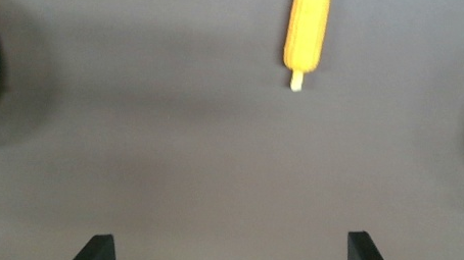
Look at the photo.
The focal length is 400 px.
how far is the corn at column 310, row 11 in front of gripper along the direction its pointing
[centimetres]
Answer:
36.7 centimetres
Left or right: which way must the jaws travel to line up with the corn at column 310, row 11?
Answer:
right
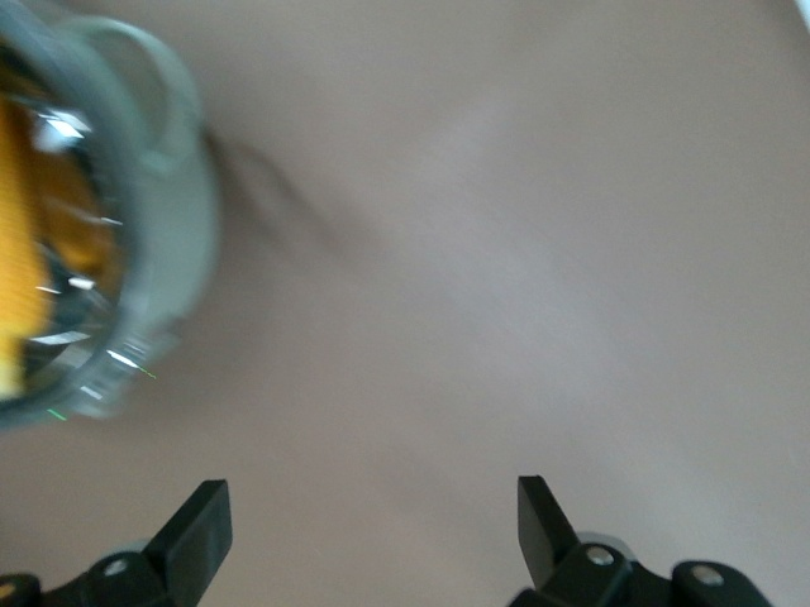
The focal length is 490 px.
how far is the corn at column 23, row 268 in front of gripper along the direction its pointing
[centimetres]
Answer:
8.8 centimetres
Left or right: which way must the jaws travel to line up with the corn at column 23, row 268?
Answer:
left
